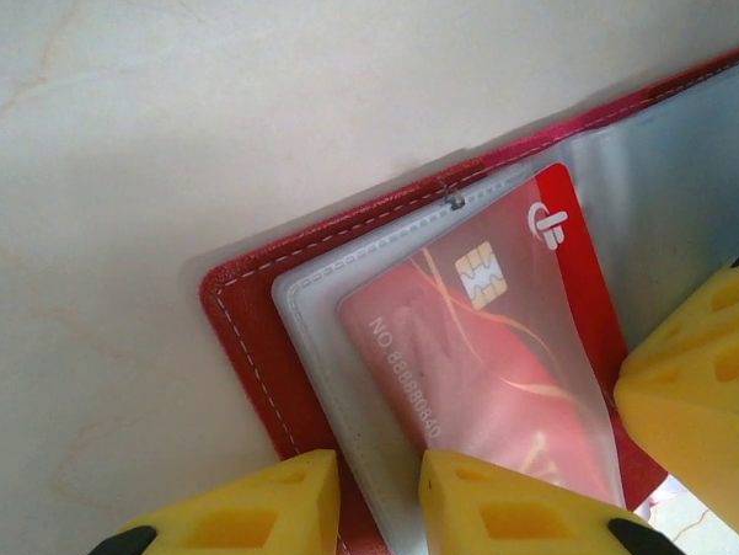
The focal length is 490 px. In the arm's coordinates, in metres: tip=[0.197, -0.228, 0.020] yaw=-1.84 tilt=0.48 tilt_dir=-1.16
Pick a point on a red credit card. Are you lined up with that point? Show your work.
Red credit card: at (464, 334)
Spot straight below the gripper: (381, 473)
Offset right in the image ≈ 0.014 m
Offset up in the image ≈ 0.027 m
Image right, in the arm's axes = (cos(yaw), sin(yaw)) = (cos(-1.84), sin(-1.84)) = (-0.266, -0.964)
Image up, in the arm's axes = (-sin(yaw), cos(yaw)) = (0.964, -0.266)
Move = offset right × image right + offset up × image up = 0.014 × (-0.266, -0.964) + 0.027 × (0.964, -0.266) = (0.022, -0.021) m
New position = tip + move = (0.197, -0.228) + (0.022, -0.021) = (0.219, -0.249) m
Distance to move = √(0.022² + (-0.021)²) = 0.030 m
Lined up (within 0.02 m)? 0.030 ≥ 0.02, so no
